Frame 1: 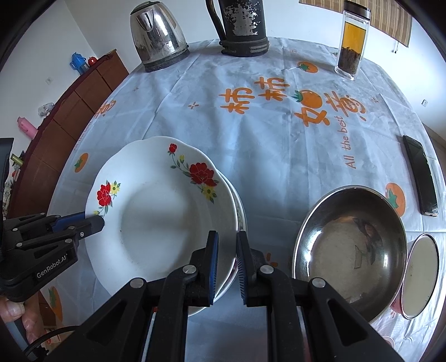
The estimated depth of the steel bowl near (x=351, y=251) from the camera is 0.130 m.
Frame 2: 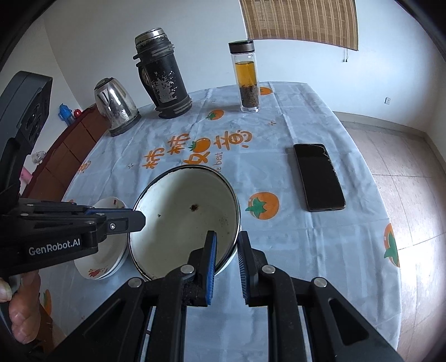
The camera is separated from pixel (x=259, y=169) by 0.328 m.
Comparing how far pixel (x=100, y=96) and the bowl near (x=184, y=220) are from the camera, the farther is pixel (x=100, y=96).
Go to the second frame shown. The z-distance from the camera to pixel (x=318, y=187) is 0.271 m.
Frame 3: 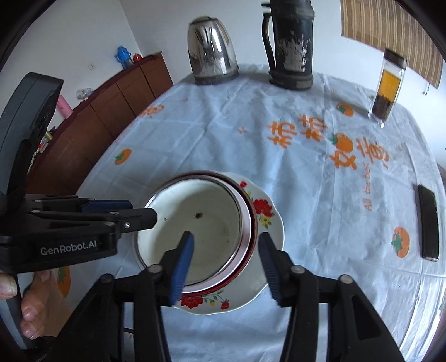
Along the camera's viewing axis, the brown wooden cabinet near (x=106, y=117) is 1.444 m out.
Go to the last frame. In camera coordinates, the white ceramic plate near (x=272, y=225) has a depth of 0.182 m.
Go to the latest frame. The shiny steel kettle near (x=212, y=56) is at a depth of 0.411 m.
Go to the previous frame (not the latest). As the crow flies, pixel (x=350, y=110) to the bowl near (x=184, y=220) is 2.292 m.
